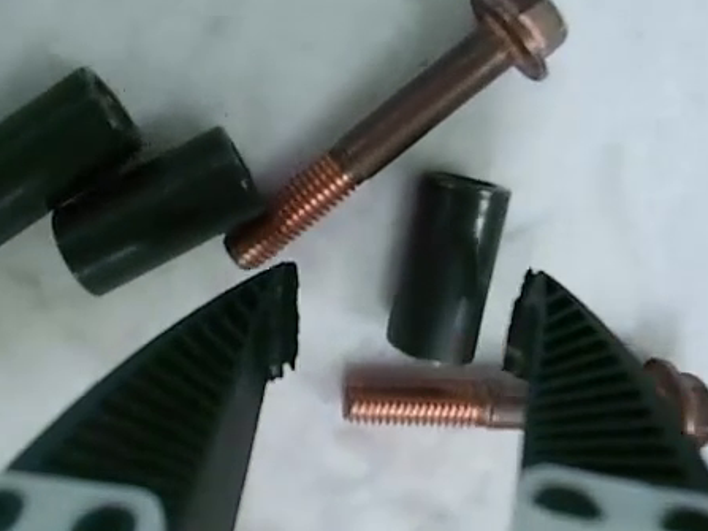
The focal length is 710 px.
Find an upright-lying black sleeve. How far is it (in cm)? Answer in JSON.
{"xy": [452, 265], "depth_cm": 12.7}
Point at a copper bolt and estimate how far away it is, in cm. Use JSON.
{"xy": [398, 127], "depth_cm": 12.8}
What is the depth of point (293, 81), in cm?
13.2
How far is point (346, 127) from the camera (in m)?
0.14
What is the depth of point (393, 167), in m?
0.14
